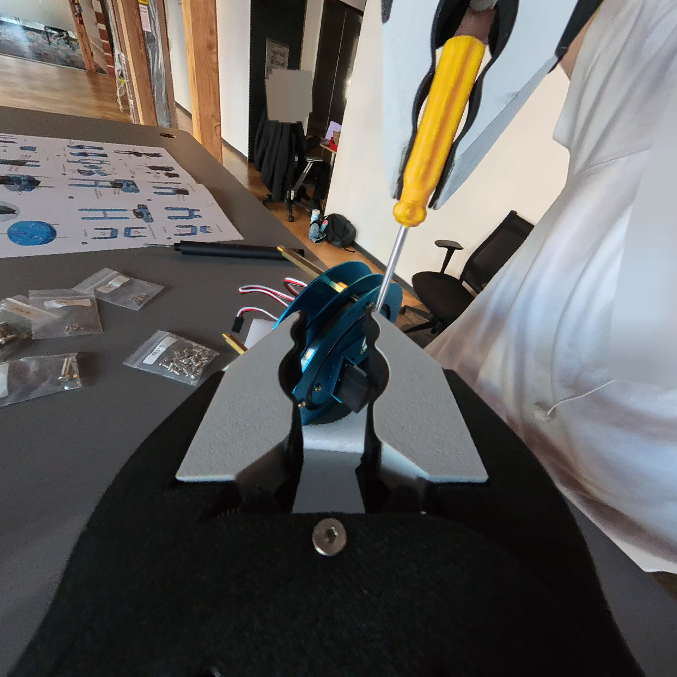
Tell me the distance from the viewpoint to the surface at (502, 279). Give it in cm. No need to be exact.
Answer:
34 cm
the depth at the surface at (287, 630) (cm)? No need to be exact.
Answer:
4 cm
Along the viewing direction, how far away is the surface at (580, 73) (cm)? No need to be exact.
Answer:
27 cm
